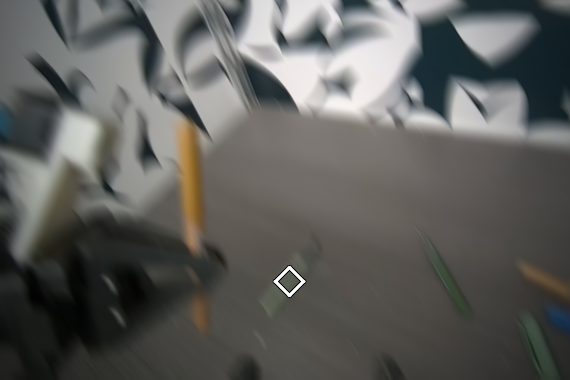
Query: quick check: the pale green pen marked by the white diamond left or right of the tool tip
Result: Should be left.
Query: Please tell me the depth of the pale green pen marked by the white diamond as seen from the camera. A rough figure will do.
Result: I'd say 477 mm.
